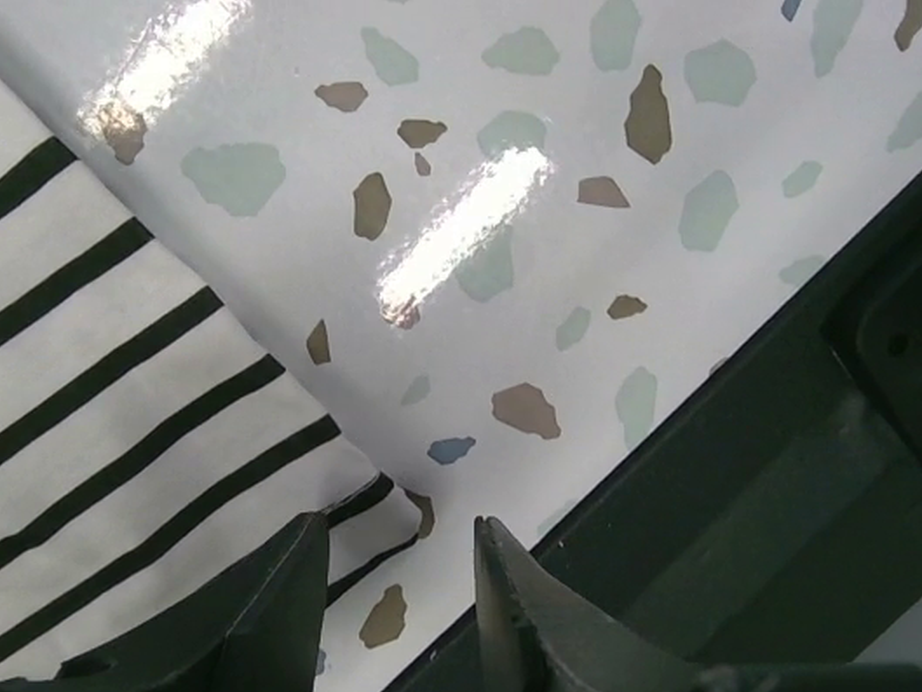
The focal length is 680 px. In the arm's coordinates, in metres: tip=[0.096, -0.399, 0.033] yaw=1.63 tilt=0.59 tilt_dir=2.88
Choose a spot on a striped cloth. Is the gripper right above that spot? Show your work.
Striped cloth: pixel (86, 441)
Where the gripper would land: (385, 493)
Offset right in the picture ≈ -0.066 m
Offset up in the picture ≈ 0.017 m
Picture right, in the arm's axes = (cos(yaw), sin(yaw)) = (cos(1.63), sin(1.63)) = (-0.059, 0.998)
Picture up, in the arm's axes = (-sin(yaw), cos(yaw)) = (-0.998, -0.059)
Move = offset right · picture right + offset up · picture up = -0.066 · (-0.059, 0.998) + 0.017 · (-0.998, -0.059) = (-0.013, -0.067) m
Goal = tip + move = (0.096, -0.399) + (-0.013, -0.067) = (0.083, -0.466) m
Distance to move = √((-0.013)² + (-0.067)²) = 0.068 m
Lined up (within 0.02 m)? 0.068 ≥ 0.02, so no
